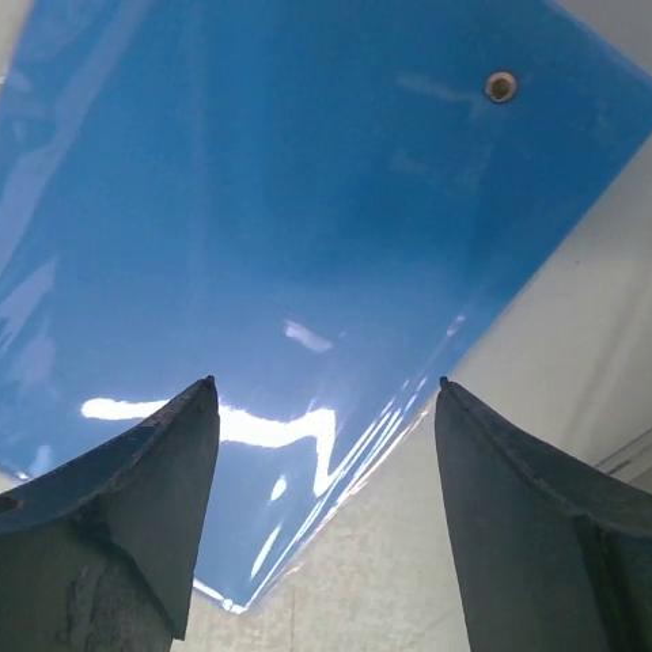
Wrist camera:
Measured along the approach axis, the fingertips are short of the stiff blue plastic folder @ (x=265, y=211) by 0.059 meters.
In the photo, the stiff blue plastic folder @ (x=265, y=211) is found to the left of the gripper.
